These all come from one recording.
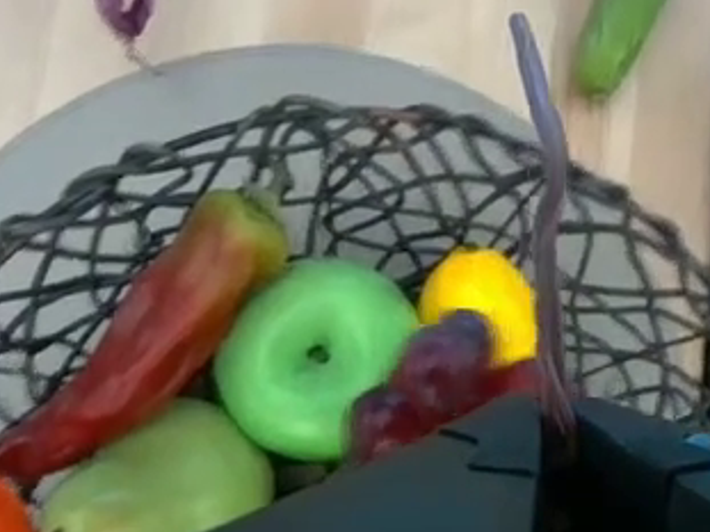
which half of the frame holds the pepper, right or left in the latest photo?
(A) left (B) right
A
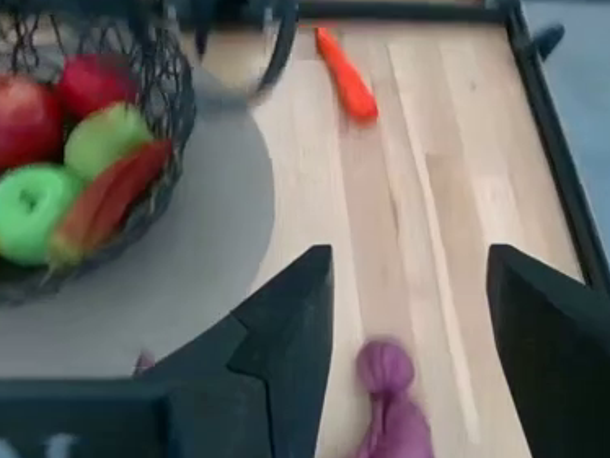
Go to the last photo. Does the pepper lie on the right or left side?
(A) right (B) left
B
